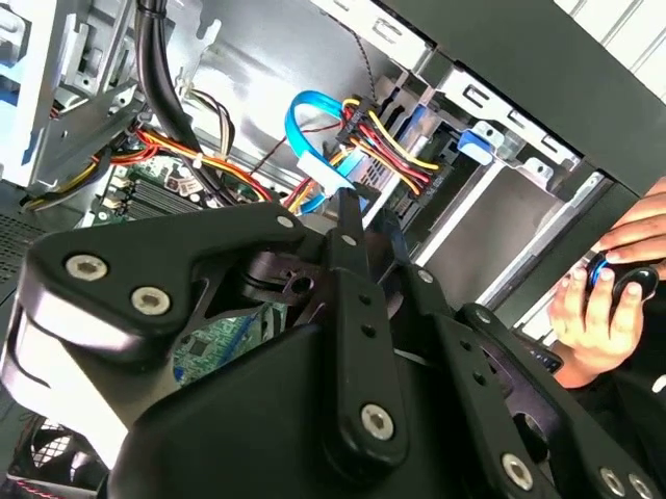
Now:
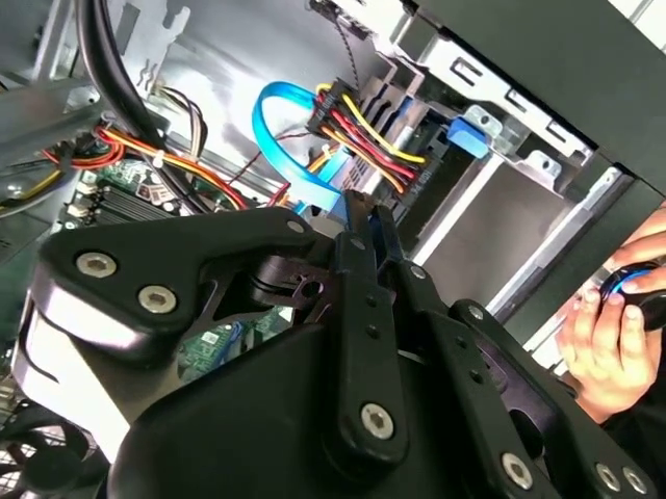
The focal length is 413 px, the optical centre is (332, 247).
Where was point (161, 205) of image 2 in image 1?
[188, 196]
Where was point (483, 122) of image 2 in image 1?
[488, 134]
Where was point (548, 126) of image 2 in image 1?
[543, 139]
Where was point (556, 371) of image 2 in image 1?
[545, 342]
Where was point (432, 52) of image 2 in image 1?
[448, 80]
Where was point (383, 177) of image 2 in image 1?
[401, 180]
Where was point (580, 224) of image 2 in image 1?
[568, 218]
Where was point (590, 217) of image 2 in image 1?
[576, 213]
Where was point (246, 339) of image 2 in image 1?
[266, 317]
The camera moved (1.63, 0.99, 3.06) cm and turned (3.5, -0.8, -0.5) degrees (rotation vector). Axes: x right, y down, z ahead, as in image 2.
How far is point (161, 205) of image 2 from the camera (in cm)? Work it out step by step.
Same point in image 1: (188, 196)
Lens distortion: small
With the camera's turn undone = (188, 196) rotated by (-3.5, 0.8, 0.5) degrees = (196, 220)
Disparity in x = 196 - 161 = 35 px
Pixels from centre = 196 - 332 = -136 px
Depth = (focal length · move right - pixels from centre · move ahead) / disparity = (413 · 1.63 - (-136) · 3.06) / 35 = (673.19 - (-416.16)) / 35 = 1089.35 / 35 = 31.1 cm
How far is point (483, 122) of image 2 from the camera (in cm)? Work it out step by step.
Same point in image 1: (488, 134)
Lens distortion: small
With the camera's turn undone = (488, 134) rotated by (-3.5, 0.8, 0.5) degrees = (493, 162)
Disparity in y = 162 - 122 = 40 px
Pixels from centre = 162 - 247 = -85 px
Depth = (focal length · move down - pixels from centre · move ahead) / disparity = (413 · 0.99 - (-85) · 3.06) / 40 = (408.87 - (-260.1)) / 40 = 668.97 / 40 = 16.7 cm
